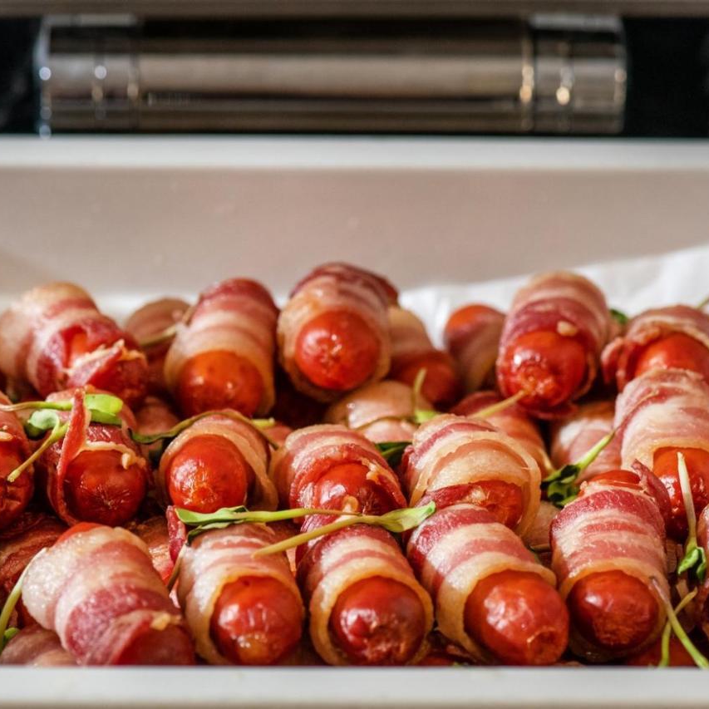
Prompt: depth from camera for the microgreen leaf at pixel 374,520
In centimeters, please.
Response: 47.4 cm

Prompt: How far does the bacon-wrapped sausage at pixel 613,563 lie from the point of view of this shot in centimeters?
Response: 46.4 cm

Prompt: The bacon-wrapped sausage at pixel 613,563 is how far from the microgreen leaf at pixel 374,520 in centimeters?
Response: 5.6 cm

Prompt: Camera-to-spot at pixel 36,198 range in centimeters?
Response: 66.3 cm

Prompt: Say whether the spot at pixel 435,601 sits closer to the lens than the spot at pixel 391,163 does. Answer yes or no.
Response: yes

